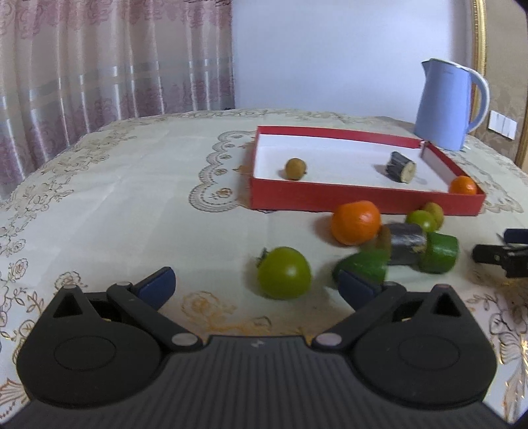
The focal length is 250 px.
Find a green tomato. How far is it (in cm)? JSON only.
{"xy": [284, 272], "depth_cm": 14.7}
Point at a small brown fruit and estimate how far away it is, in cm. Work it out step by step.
Location: (295, 168)
Opposite edges: (284, 168), (306, 170)
Size in the image = √((306 - 284)² + (170 - 168)²) = 22 px
Actual size ≈ 2.6 cm
Distance = focal length · actual size / size in the image = 250 · 2.6 / 22 = 29.5 cm
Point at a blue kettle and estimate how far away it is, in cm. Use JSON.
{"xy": [445, 106], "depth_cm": 44.0}
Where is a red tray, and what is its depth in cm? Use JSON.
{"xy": [330, 200], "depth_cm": 23.6}
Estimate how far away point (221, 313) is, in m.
0.150
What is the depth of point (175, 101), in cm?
95.5
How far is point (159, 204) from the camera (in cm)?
25.7
